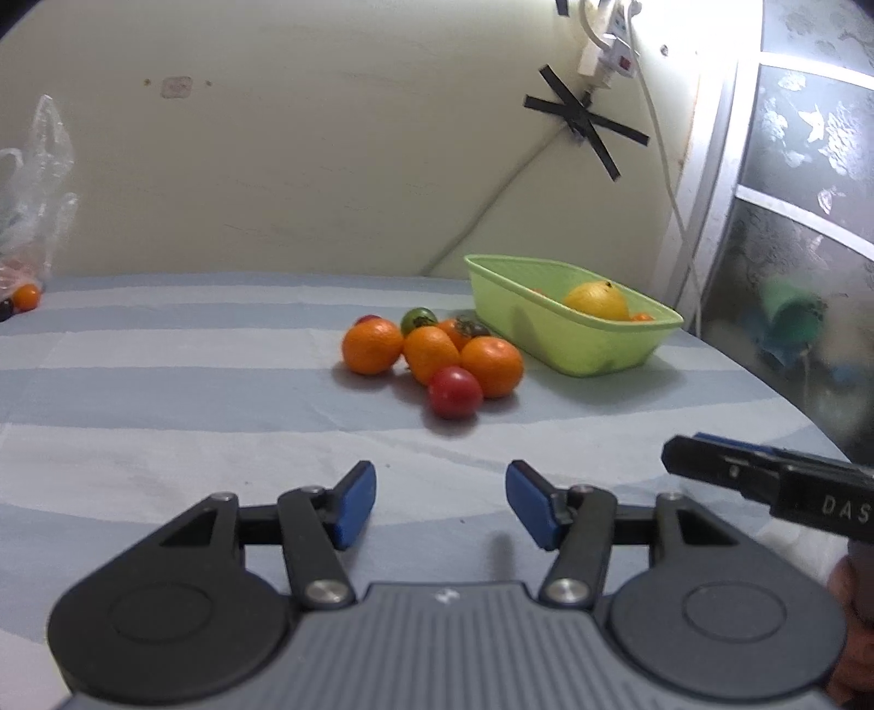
**Question:** Is the red tomato @ 453,390 small enough across to fit a 4.8 centimeters opening?
**Answer:** Yes

**Question:** Of the green tomato @ 420,314 and the red tomato @ 453,390, which lies nearer to the camera?
**Answer:** The red tomato

